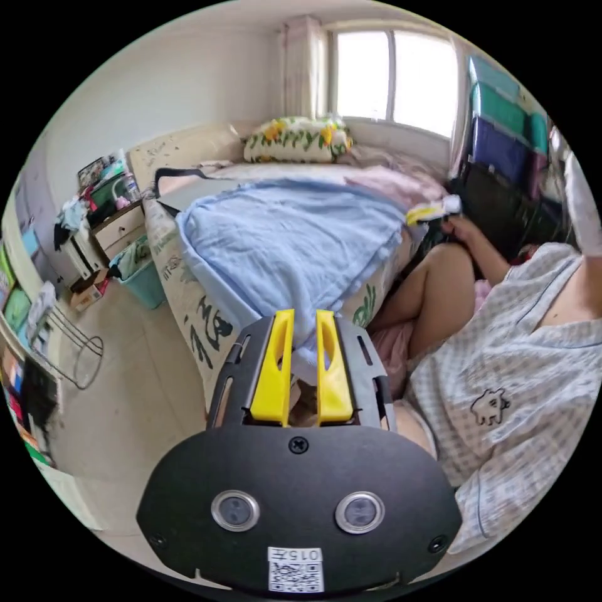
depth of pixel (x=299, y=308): 26.7 cm
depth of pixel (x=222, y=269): 31.6 cm
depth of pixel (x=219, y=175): 131.7 cm
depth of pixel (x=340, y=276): 31.6 cm
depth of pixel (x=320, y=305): 28.1 cm
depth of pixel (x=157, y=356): 75.6 cm
